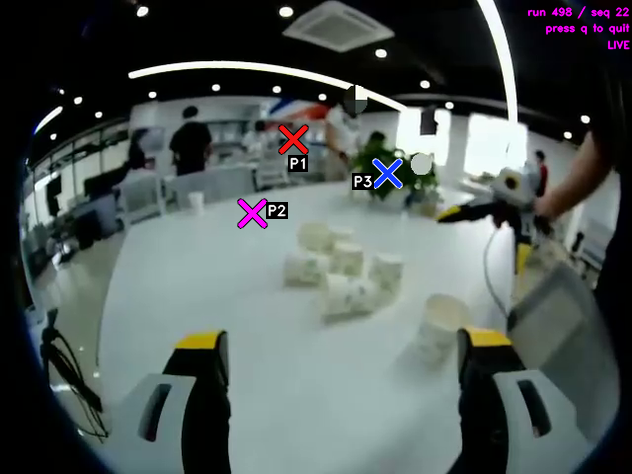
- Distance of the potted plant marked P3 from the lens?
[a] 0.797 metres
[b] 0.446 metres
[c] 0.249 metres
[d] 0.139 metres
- a
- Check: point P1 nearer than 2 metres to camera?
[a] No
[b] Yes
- a
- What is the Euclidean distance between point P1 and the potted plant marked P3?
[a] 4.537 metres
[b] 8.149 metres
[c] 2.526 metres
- a
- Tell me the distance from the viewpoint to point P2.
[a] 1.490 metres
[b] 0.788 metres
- b
